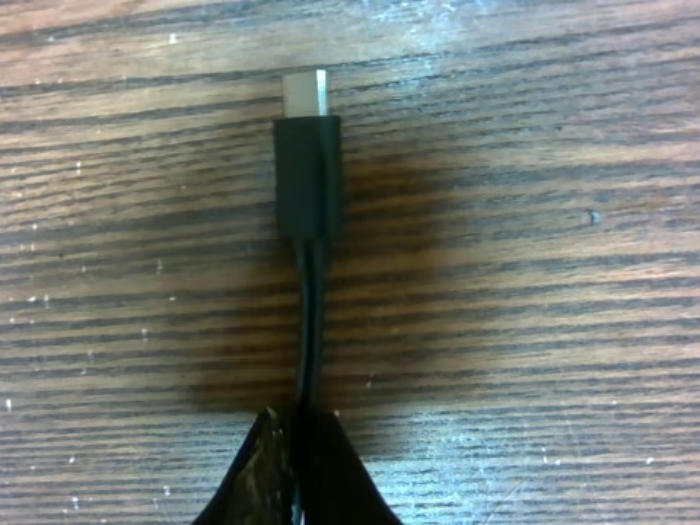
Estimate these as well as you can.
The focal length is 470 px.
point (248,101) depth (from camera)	83 mm.
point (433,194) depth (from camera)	88 mm.
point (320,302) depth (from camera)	91 mm.
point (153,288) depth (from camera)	91 mm.
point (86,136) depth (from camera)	83 mm.
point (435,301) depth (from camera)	92 mm.
